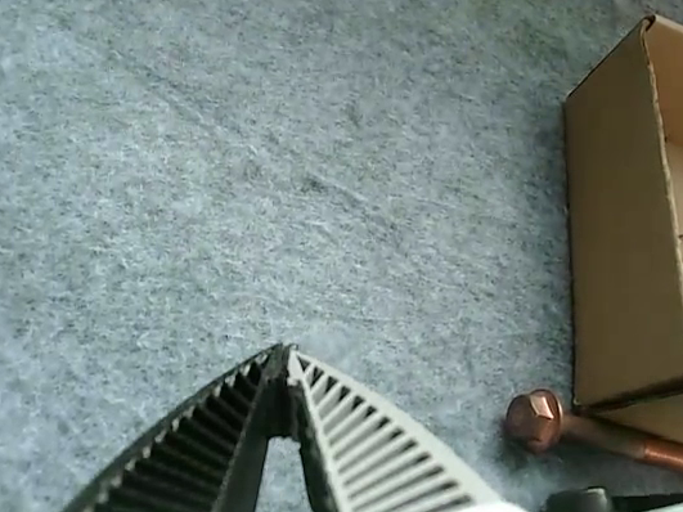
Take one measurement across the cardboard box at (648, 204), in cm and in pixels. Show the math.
Actual size ~ 15.6 cm
Edge pixels: (648, 18), (648, 430)
Size in the image = 430 - 18 = 412 px
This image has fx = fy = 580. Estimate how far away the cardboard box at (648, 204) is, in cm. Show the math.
Distance = focal length * actual size / size in the image = 580 * 15.6 / 412 = 22.0 cm
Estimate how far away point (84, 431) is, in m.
0.156
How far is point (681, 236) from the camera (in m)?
0.251
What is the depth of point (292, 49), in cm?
23.6
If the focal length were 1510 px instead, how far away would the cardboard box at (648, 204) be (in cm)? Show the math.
Distance = focal length * actual size / size in the image = 1510 * 15.6 / 412 = 57.2 cm
